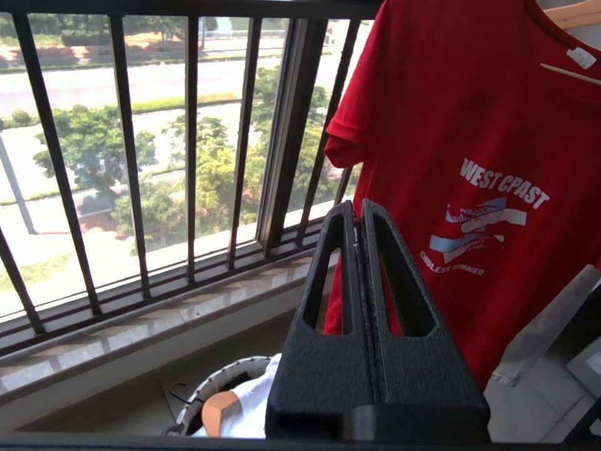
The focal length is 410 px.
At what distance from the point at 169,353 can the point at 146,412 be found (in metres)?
0.173

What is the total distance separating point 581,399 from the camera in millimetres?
1455

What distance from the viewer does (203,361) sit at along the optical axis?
4.308 ft

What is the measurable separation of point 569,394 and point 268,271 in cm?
121.6

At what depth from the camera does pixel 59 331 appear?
1028 mm

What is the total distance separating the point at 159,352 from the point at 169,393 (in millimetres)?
143

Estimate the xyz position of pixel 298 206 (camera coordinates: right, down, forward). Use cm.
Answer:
(0.5, -5.8, 132.2)

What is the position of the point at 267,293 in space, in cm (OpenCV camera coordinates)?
(-9.5, 21.6, 129.6)

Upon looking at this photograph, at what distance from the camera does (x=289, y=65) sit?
35.46 inches

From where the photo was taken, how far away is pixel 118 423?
1153mm

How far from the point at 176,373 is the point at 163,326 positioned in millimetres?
216

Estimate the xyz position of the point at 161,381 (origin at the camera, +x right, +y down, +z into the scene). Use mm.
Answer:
(-409, 471, 1248)

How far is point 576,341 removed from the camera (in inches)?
59.29

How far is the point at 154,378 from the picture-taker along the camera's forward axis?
4.064 feet

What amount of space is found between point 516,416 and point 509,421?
1.35 inches

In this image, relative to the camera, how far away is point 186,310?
1193 mm

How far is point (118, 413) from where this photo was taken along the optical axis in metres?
1.169
